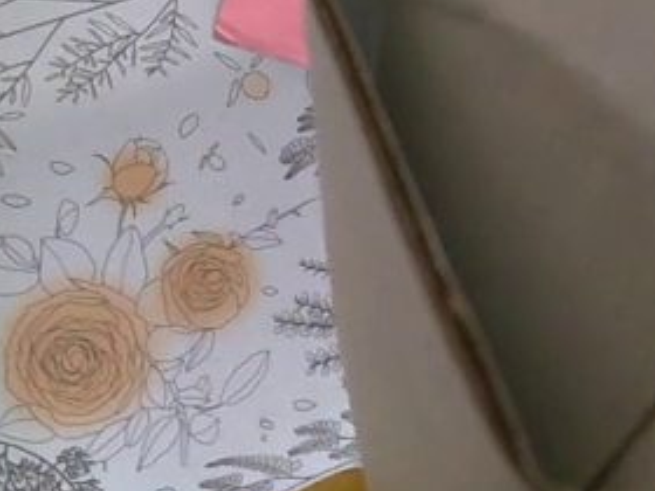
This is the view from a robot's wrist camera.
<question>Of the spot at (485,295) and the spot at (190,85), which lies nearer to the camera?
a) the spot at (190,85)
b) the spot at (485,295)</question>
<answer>b</answer>
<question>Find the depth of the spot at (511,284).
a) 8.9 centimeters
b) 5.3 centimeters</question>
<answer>b</answer>
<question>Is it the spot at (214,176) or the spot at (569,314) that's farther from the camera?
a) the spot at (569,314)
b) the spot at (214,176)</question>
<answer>b</answer>
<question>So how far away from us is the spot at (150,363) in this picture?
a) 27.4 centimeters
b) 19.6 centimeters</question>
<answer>a</answer>
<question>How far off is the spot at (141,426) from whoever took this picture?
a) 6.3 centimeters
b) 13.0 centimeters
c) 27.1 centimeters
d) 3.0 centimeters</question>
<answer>c</answer>
